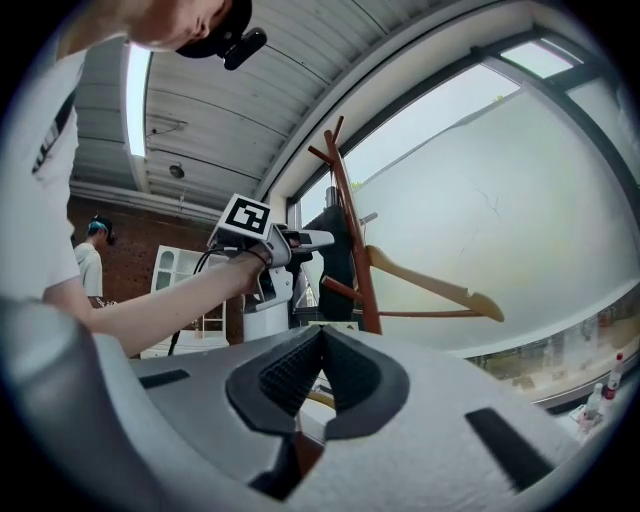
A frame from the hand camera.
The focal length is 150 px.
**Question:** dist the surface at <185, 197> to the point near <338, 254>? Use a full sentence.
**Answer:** Going straight from the surface at <185, 197> to the point near <338, 254> covers 2865 millimeters.

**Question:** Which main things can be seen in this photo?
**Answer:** Two people, grippers, coat rack, hanger, window, bottles

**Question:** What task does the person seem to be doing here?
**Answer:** Handling hangers at a coat rack with grippers

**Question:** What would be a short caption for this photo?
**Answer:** Gripper view beside a wooden coat rack

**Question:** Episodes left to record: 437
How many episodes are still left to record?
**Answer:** There are 437 episodes left to record.

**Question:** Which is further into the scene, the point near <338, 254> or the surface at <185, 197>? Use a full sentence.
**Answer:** Between the point near <338, 254> and the surface at <185, 197>, the object deeper in the scene is the surface at <185, 197>.

